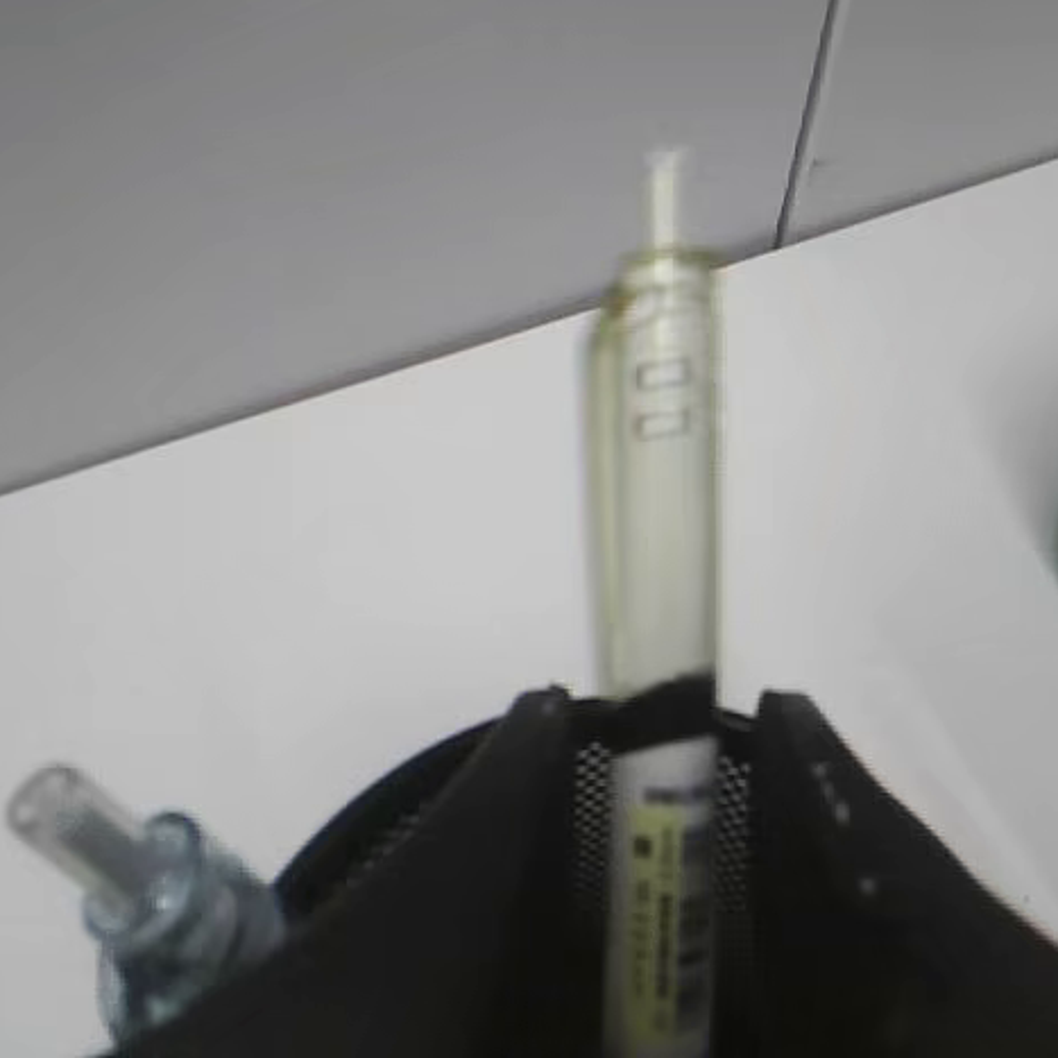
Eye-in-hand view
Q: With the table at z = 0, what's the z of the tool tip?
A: approximately 9.5 centimetres
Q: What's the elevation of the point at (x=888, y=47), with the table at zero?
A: approximately 5.3 centimetres
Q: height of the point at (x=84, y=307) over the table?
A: approximately 3.7 centimetres
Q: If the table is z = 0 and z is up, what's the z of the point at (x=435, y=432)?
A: approximately 0.0 centimetres
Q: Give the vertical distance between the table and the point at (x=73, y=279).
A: approximately 4.5 centimetres
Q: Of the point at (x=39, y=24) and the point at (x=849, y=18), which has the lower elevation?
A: the point at (x=849, y=18)
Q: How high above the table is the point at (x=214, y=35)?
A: approximately 9.1 centimetres
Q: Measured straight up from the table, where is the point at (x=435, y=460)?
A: approximately 0.0 centimetres
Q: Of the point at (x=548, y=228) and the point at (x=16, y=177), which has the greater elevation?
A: the point at (x=16, y=177)
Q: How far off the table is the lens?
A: approximately 21.0 centimetres
